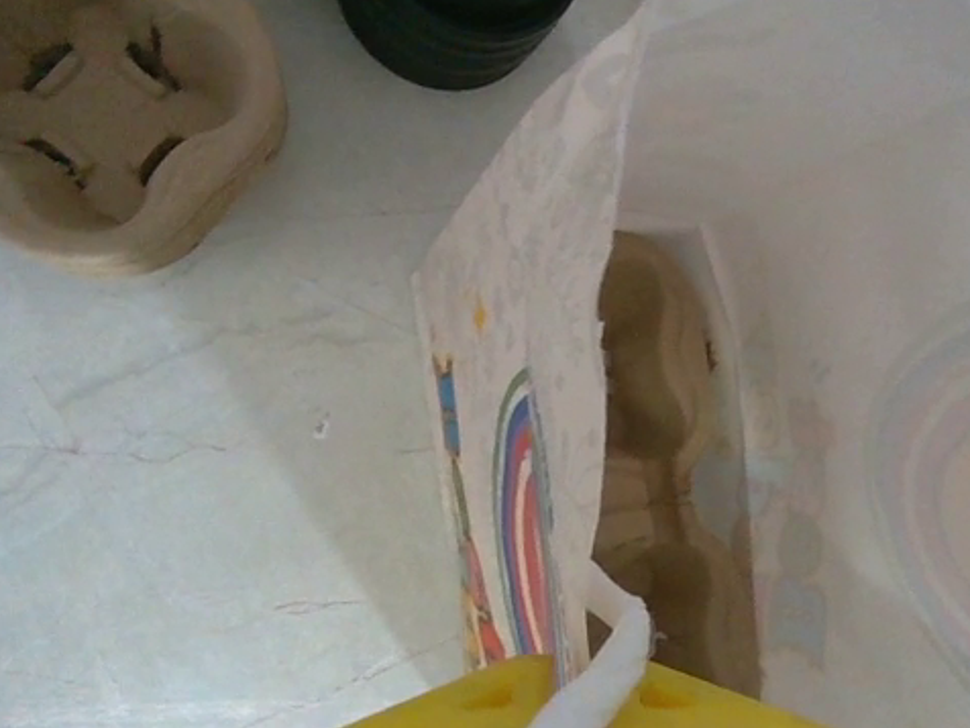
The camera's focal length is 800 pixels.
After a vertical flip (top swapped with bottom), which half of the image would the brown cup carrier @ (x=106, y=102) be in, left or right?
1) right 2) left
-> 2) left
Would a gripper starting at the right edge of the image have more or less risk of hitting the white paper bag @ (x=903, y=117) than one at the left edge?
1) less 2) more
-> 2) more
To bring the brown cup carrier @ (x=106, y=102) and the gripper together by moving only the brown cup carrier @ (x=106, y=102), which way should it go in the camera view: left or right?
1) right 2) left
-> 1) right
